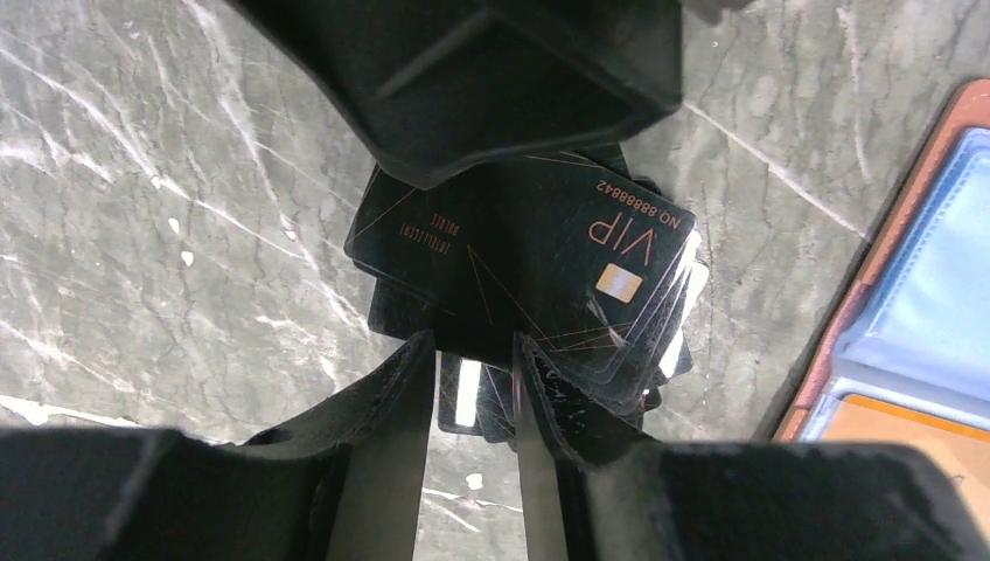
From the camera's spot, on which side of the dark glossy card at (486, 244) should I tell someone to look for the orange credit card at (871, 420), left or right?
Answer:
right
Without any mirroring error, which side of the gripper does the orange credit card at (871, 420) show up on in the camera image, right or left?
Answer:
right
